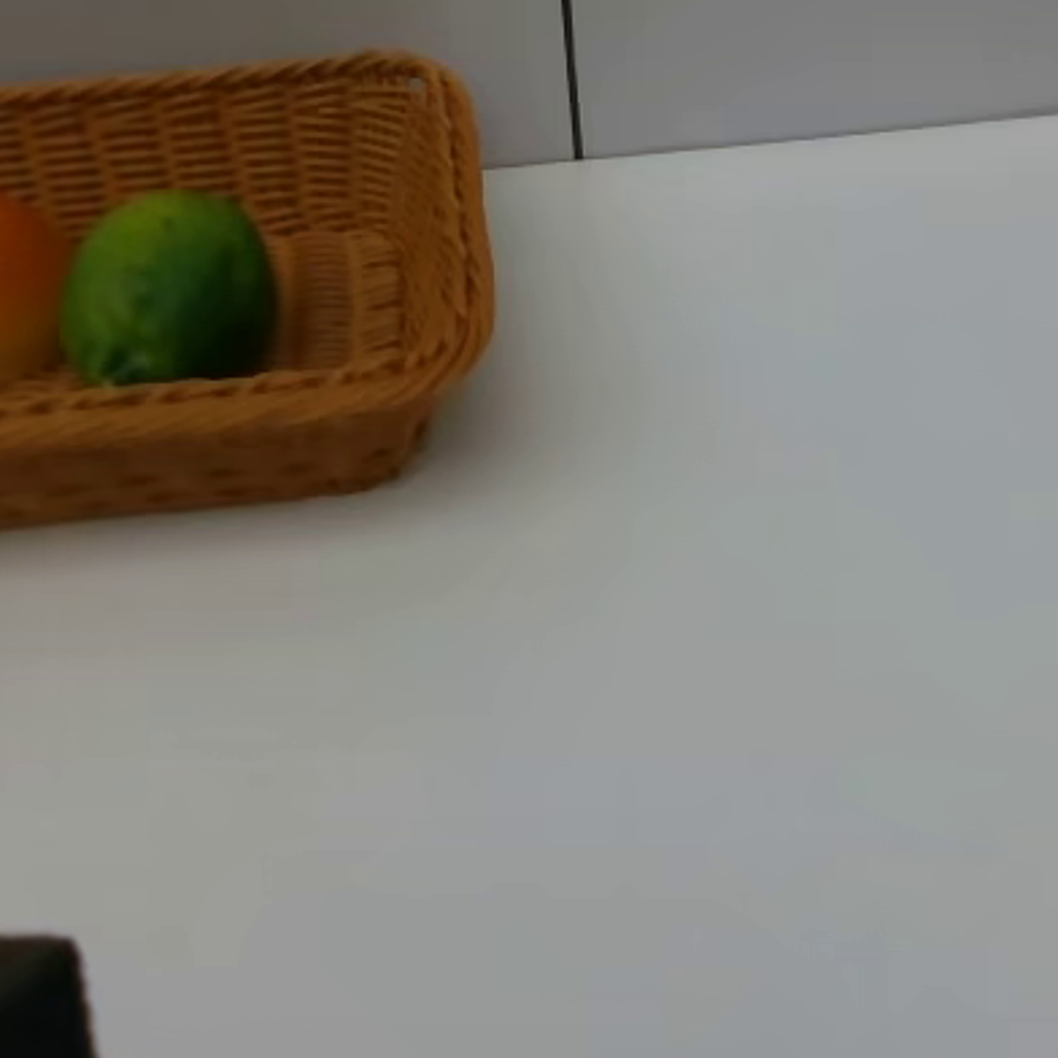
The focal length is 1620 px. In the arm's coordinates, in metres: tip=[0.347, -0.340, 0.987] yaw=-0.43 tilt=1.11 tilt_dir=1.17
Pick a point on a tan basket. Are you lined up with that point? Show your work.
Tan basket: at (149, 443)
Spot straight below the gripper: below the image
Gap right in the image ≈ -0.160 m
Gap up in the image ≈ 0.282 m
Image right, in the arm's axes = (cos(yaw), sin(yaw)) = (cos(-0.43), sin(-0.43)) = (0.909, -0.417)
Image up, in the arm's axes = (-sin(yaw), cos(yaw)) = (0.417, 0.909)
Move = gap right × image right + gap up × image up = -0.160 × (0.909, -0.417) + 0.282 × (0.417, 0.909) = (-0.028, 0.323) m
Goal = tip + move = (0.347, -0.340) + (-0.028, 0.323) = (0.319, -0.017) m
Length of the move = √((-0.028)² + 0.323²) = 0.324 m
Lined up (within 0.02 m)? 0.324 ≥ 0.02, so no
